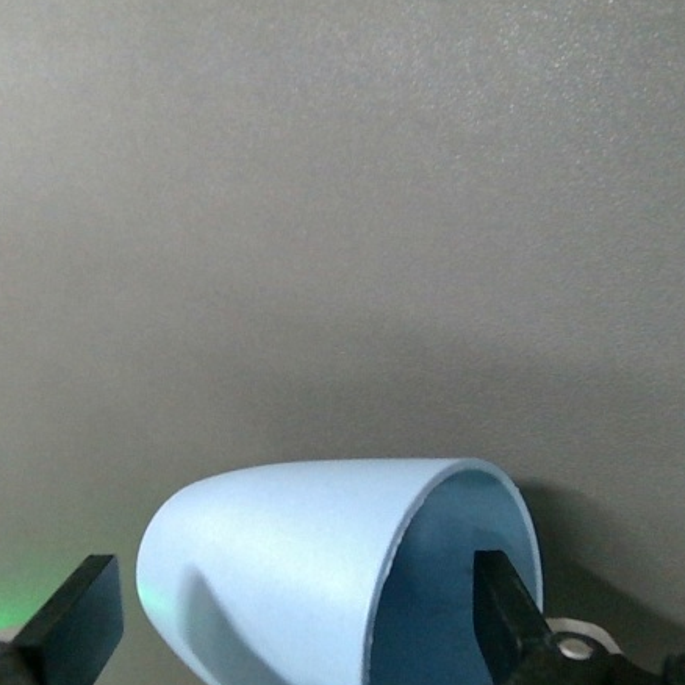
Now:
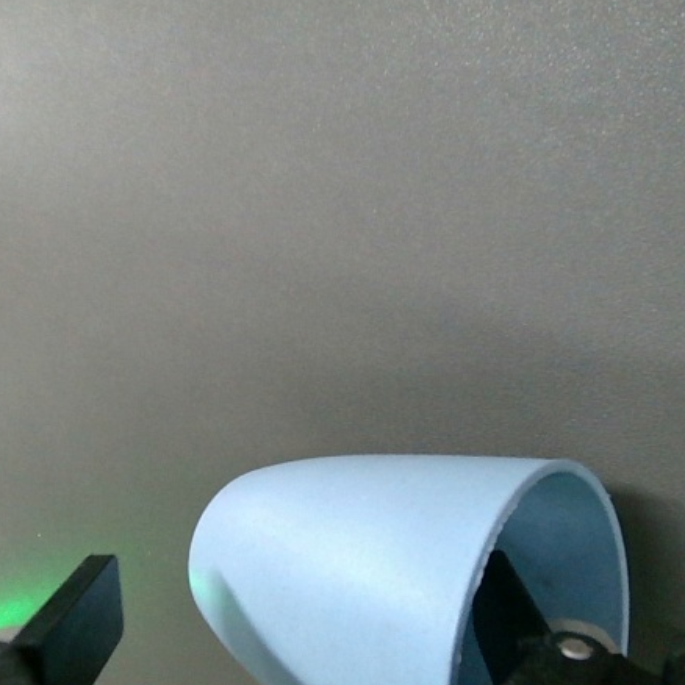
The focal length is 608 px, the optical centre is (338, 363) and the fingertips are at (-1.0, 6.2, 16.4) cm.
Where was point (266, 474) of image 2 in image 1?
[209, 484]
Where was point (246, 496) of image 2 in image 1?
[188, 505]
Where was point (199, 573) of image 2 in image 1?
[146, 582]
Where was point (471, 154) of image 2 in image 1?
[389, 179]
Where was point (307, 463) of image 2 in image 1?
[243, 473]
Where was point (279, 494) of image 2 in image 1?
[218, 502]
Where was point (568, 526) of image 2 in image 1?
[484, 521]
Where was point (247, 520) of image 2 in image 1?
[189, 528]
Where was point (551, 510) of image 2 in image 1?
[466, 506]
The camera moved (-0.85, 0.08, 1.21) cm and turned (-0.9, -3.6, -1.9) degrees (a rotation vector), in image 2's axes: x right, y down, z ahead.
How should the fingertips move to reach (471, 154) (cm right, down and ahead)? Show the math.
Match in image 1: (389, 179)
Lens distortion: small
With the camera's turn undone = (389, 179) rotated by (0.9, 3.6, 1.9) degrees = (434, 170)
Disparity in x = 434 - 471 = -37 px
Pixels from centre = 434 - 338 = 96 px
Depth = (focal length * move right - pixels from centre * move ahead) / disparity = (608 * (-0.85) - 96 * 1.21) / (-37) = (-516.8 - 116.16) / (-37) = -632.96 / (-37) = 17.1 cm
Right of the camera = (x - centre x) * depth / focal length = (471 - 338) * 17.1 / 608 = 3.7 cm
Down from the camera = (y - centre y) * depth / focal length = (154 - 363) * 17.1 / 608 = -5.9 cm
From the fingertips = (right, down, depth) - fingertips = (3.7, -5.9, 17.1) - (-1.0, 6.2, 16.4) = (4.7, -12.1, 0.7) cm
If I closed now, would that point be between the fingertips? no
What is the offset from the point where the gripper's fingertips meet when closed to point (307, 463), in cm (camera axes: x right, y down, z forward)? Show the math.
Match in image 1: (243, 473)
Lens distortion: small
With the camera's turn undone = (243, 473) rotated by (0.9, 3.6, 1.9) degrees = (279, 460)
Disparity in x = 279 - 307 = -28 px
Pixels from centre = 279 - 338 = -59 px
Depth = (focal length * move right - pixels from centre * move ahead) / disparity = (608 * (-0.85) - (-59) * 1.21) / (-28) = (-516.8 - (-71.39)) / (-28) = -445.41 / (-28) = 15.9 cm
Right of the camera = (x - centre x) * depth / focal length = (307 - 338) * 15.9 / 608 = -0.8 cm
Down from the camera = (y - centre y) * depth / focal length = (463 - 363) * 15.9 / 608 = 2.6 cm
From the fingertips = (right, down, depth) - fingertips = (-0.8, 2.6, 15.9) - (-1.0, 6.2, 16.4) = (0.2, -3.6, -0.5) cm
If I closed now, would that point be between the fingertips? no
